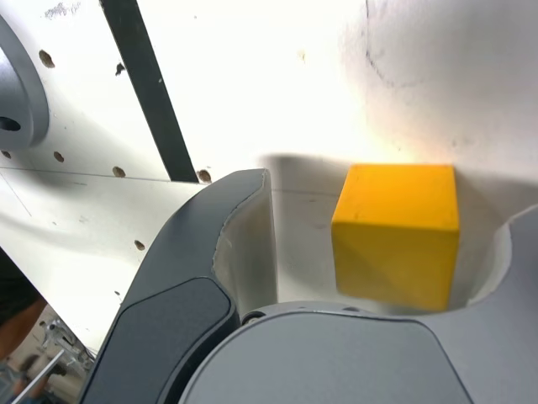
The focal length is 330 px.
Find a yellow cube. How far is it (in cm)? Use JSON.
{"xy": [397, 231], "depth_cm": 10.7}
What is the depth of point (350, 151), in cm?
14.0
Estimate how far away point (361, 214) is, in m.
0.114
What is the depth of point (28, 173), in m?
0.248
